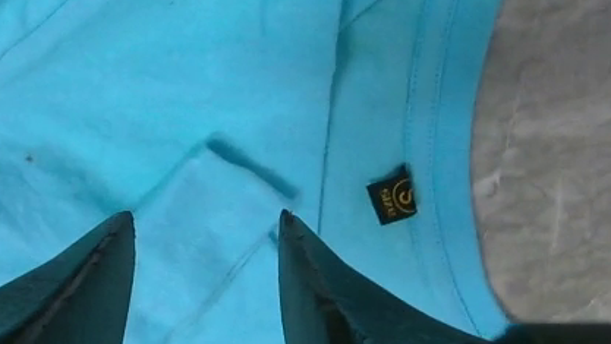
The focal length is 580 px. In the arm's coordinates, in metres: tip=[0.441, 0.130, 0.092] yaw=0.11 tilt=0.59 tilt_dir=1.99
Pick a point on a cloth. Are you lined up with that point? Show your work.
Cloth: at (252, 5)
Going straight down, the gripper lands at: (252, 144)
Offset right in the image: about 0.000 m
Offset up in the image: about 0.051 m
Image right, in the arm's axes = (cos(yaw), sin(yaw)) = (cos(0.11), sin(0.11)) = (0.994, 0.110)
Image up, in the arm's axes = (-sin(yaw), cos(yaw)) = (-0.110, 0.994)
Move = offset right * image right + offset up * image up = 0.000 * (0.994, 0.110) + 0.051 * (-0.110, 0.994) = (-0.006, 0.051) m
New position = tip + move = (0.441, 0.130) + (-0.006, 0.051) = (0.435, 0.181) m
Distance to move = sqrt((-0.006)^2 + 0.051^2) = 0.051 m
Lined up (within 0.02 m)? 0.051 >= 0.02, so no
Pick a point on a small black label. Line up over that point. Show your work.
Small black label: at (393, 195)
Going straight down, the gripper lands at: (252, 144)
Offset right in the image: about 0.053 m
Offset up in the image: about -0.017 m
Image right, in the arm's axes = (cos(yaw), sin(yaw)) = (cos(0.11), sin(0.11)) = (0.994, 0.110)
Image up, in the arm's axes = (-sin(yaw), cos(yaw)) = (-0.110, 0.994)
Move = offset right * image right + offset up * image up = 0.053 * (0.994, 0.110) + (-0.017) * (-0.110, 0.994) = (0.055, -0.011) m
New position = tip + move = (0.441, 0.130) + (0.055, -0.011) = (0.496, 0.119) m
Distance to move = sqrt(0.055^2 + (-0.011)^2) = 0.056 m
Lined up to begin with (within 0.02 m)? 0.056 >= 0.02, so no
